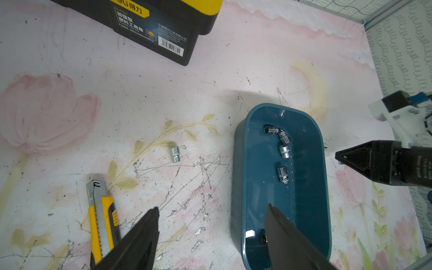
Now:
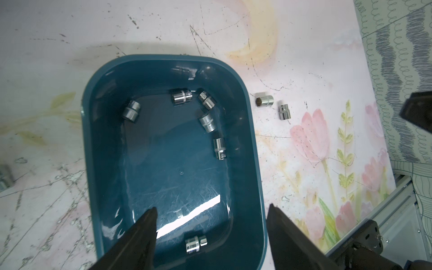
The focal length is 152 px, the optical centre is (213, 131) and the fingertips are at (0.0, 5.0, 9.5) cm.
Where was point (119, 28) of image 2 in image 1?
[241, 82]
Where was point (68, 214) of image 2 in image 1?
[198, 188]
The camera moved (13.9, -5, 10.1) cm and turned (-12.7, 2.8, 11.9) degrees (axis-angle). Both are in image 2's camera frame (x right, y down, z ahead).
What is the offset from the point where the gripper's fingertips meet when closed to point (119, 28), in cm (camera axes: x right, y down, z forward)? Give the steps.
Same point in image 1: (241, 82)
Lens distortion: small
Without the rotation = (241, 82) rotated by (12.7, -2.8, -11.9) degrees = (221, 37)
Shift in x = 221 − 119 = 102 px
Pixels from centre = 221 − 213 = 8 px
Depth = (focal length × move right − pixels from centre × move ahead) ÷ shift = (152 × 13.9 − 8 × 10.1) ÷ 102 = (2112.8 − 80.8) ÷ 102 = 2032 ÷ 102 = 19.9 cm
Right of the camera ≈ -12.3 cm
Down from the camera ≈ -12.7 cm
From the fingertips = (right, down, depth) − fingertips = (-12.3, -12.7, 19.9) − (0.0, 5.0, 9.5) = (-12.3, -17.7, 10.4) cm
Between the fingers? no
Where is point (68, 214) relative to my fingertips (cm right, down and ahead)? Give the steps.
Same point in image 1: (198, 188)
Lens distortion: small
Without the rotation = (198, 188) rotated by (12.7, -2.8, -11.9) degrees = (200, 155)
Shift in x = 200 − 68 = 132 px
Pixels from centre = 200 − 213 = -13 px
Depth = (focal length × move right − pixels from centre × move ahead) ÷ shift = (152 × 13.9 − (-13) × 10.1) ÷ 132 = (2112.8 − (-131.3)) ÷ 132 = 2244.1 ÷ 132 = 17.0 cm
Right of the camera ≈ -16.3 cm
Down from the camera ≈ 8.7 cm
From the fingertips = (right, down, depth) − fingertips = (-16.3, 8.7, 17.0) − (0.0, 5.0, 9.5) = (-16.3, 3.7, 7.5) cm
Between the fingers? no
